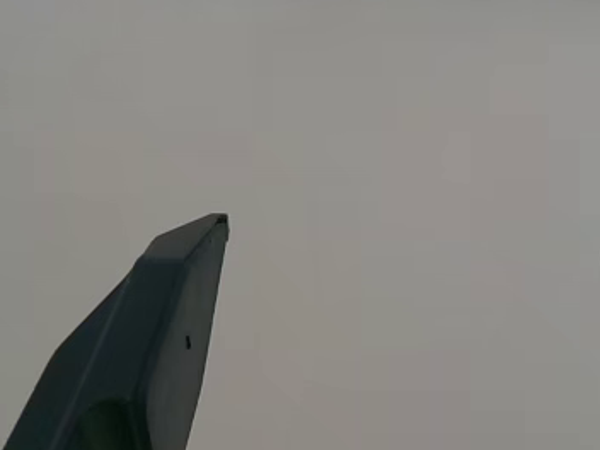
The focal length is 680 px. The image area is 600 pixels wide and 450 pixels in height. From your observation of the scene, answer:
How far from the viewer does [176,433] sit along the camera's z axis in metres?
0.097

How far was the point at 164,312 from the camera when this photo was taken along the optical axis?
3.63 inches

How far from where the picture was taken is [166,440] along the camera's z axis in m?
0.091

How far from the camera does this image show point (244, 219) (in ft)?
0.802

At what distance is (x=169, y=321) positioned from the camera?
0.301 ft

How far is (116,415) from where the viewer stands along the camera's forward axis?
8.0cm

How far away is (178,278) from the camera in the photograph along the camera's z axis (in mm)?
99
